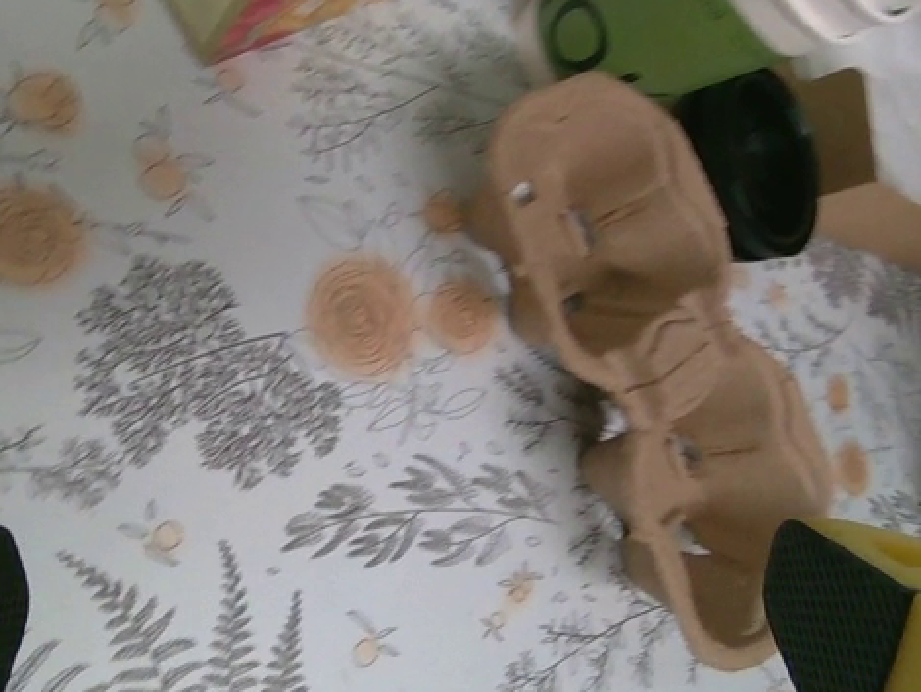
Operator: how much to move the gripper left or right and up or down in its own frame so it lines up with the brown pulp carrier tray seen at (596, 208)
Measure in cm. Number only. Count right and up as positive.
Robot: 8.6, -3.8
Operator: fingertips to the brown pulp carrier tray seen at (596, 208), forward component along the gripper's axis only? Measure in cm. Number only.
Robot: 22.3
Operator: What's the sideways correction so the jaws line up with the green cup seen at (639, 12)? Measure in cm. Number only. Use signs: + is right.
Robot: 8.9
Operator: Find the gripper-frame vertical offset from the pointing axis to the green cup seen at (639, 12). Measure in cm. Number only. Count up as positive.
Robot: 4.0
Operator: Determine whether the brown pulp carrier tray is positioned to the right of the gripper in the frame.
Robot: Yes
